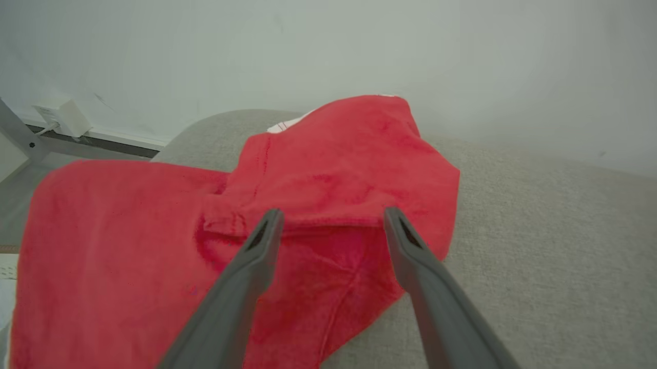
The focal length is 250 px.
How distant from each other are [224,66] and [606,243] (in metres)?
0.562

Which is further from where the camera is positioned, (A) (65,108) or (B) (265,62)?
(A) (65,108)

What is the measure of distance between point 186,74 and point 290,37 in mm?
272

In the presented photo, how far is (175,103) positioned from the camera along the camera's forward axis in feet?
2.000

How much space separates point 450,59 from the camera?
1.149 ft

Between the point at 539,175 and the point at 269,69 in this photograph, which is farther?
the point at 269,69

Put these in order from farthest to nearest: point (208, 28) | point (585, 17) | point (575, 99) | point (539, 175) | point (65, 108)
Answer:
point (65, 108) → point (208, 28) → point (575, 99) → point (585, 17) → point (539, 175)

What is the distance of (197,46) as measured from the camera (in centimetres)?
47.0

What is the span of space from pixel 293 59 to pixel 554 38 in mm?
364

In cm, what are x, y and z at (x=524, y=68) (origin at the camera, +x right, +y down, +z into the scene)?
(26.4, -14.8, 32.9)

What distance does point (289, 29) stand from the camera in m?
0.395

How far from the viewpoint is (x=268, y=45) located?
425mm

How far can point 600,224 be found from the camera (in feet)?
0.491

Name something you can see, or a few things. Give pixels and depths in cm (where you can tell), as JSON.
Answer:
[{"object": "grey metal frame leg", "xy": [20, 138]}, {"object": "small white wall box", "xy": [56, 116], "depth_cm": 67.2}, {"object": "plain white wall", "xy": [328, 45], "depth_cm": 39.3}]

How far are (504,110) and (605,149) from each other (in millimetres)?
174

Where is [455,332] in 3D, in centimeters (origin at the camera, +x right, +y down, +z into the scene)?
(3.0, 3.6, 5.7)

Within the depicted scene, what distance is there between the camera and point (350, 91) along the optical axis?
438 mm

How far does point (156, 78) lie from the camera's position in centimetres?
56.8
